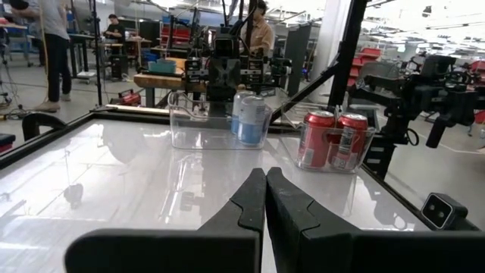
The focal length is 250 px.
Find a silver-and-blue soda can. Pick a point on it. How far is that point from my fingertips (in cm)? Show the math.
Where the fingertips would meet: at (267, 181), depth ≈ 11.0 cm
Silver-and-blue soda can: at (251, 114), depth ≈ 62.5 cm
Ahead = object depth - fingertip depth = 62.5 - 11.0 = 51.5 cm
Right of the fingertips ≈ 0.9 cm
Down from the fingertips ≈ -7.9 cm
Total distance = √(ahead² + right² + down²) = √(51.5² + 0.9² + (-7.9)²) = 52.1 cm
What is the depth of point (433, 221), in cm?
38.7
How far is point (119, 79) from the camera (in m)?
4.348
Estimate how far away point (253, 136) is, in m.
0.645
